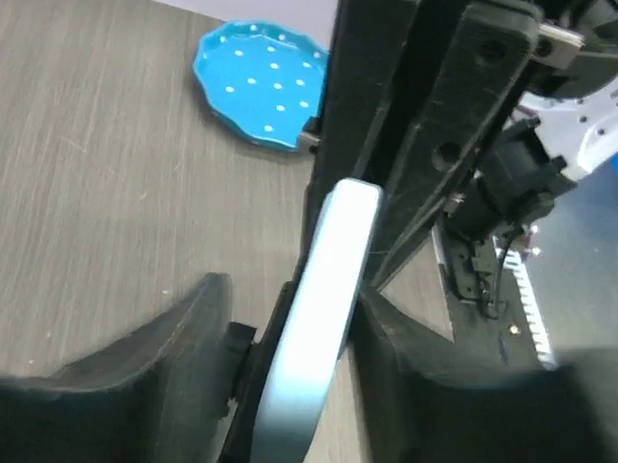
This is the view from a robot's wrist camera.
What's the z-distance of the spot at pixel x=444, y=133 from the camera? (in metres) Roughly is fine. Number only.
0.14
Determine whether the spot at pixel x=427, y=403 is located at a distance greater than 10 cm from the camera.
no
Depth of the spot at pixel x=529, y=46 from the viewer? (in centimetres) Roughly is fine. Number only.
12
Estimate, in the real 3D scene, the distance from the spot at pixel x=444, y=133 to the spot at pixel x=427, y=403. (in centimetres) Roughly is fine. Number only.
10
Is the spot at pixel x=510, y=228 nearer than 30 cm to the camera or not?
no
